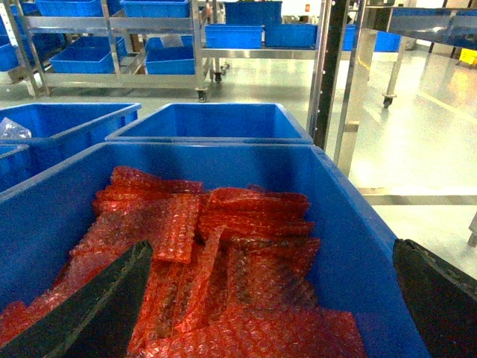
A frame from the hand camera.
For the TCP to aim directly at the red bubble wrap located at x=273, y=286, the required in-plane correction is 0.8 inches right and 7.3 inches down.
